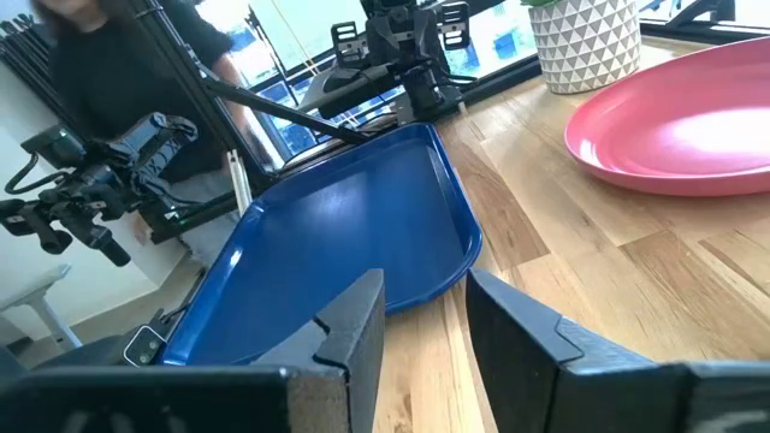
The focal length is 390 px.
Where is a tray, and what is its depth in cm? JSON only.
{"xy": [369, 212], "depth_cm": 52.9}
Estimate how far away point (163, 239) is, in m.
0.888
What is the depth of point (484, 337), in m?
0.090
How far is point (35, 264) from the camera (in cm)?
257.5
